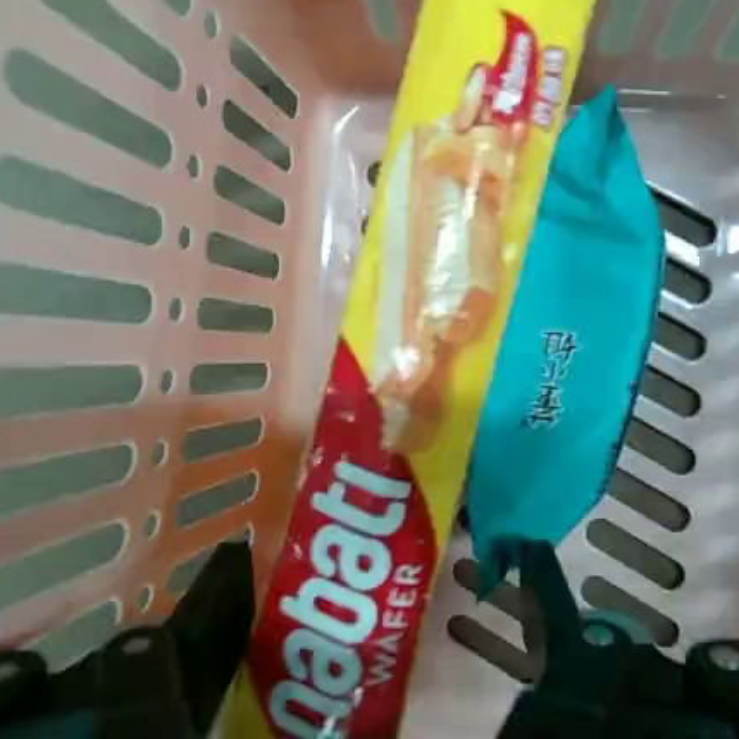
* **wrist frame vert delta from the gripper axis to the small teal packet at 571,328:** 2.1 in up.
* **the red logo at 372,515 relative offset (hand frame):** 0.0 in to the left, 1.1 in up and 1.5 in back.
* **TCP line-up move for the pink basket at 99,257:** 2.0 in to the left and 2.8 in up.
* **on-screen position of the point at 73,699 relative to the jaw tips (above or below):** Below.
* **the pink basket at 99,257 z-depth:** 4.8 in.
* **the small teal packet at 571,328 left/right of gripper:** Right.
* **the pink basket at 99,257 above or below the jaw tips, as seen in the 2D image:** Above.
